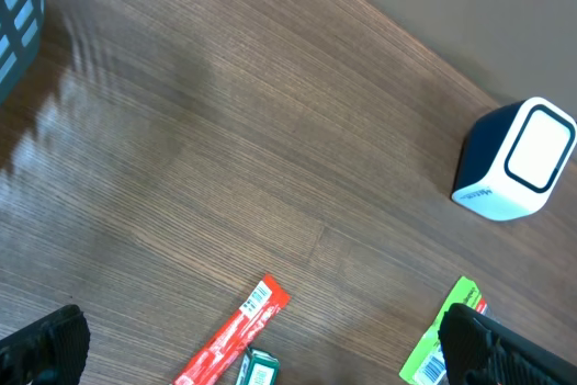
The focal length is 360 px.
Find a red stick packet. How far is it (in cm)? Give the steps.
Position in the image: (269, 297)
Opposite edges: (216, 334), (238, 354)
Apparent size = sqrt((238 - 216)^2 + (354 - 334)^2) = 30 px
True size ≈ 2.6 cm
Depth = focal length * true size / apparent size = 360 * 2.6 / 30 = 31.2 cm
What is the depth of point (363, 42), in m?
0.427
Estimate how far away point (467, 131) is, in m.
0.462
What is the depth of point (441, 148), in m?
0.442
